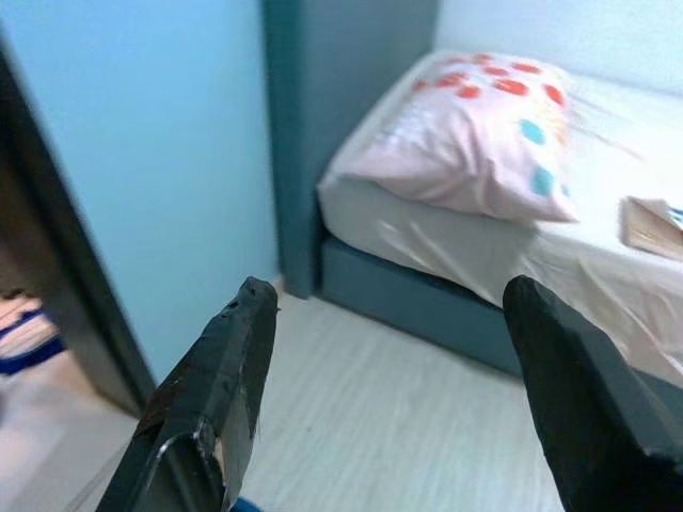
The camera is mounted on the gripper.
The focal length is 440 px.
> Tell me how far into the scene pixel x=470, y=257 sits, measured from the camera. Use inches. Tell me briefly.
The depth of pixel x=470, y=257 is 35.0 inches.
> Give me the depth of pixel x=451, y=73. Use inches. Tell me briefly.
Pixel x=451, y=73 is at a depth of 37.2 inches.
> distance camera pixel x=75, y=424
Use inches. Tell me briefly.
Pixel x=75, y=424 has a depth from the camera of 35.2 inches.
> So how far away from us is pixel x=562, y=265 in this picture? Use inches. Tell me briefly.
From where the picture was taken, pixel x=562, y=265 is about 31.8 inches away.
